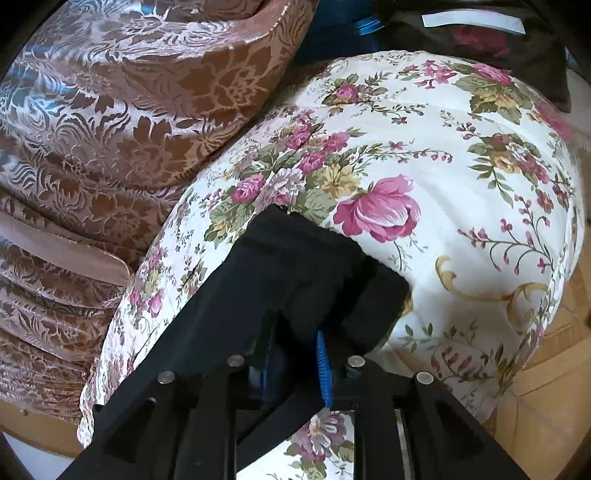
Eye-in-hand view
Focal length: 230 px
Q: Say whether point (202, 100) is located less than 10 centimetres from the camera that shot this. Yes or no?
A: no
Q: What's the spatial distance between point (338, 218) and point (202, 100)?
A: around 34.1 centimetres
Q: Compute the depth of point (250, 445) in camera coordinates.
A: around 10.9 centimetres
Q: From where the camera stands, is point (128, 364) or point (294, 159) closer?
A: point (294, 159)
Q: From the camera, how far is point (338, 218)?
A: around 18.1 centimetres
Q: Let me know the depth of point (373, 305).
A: around 11.6 centimetres
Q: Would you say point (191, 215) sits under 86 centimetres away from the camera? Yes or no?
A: yes
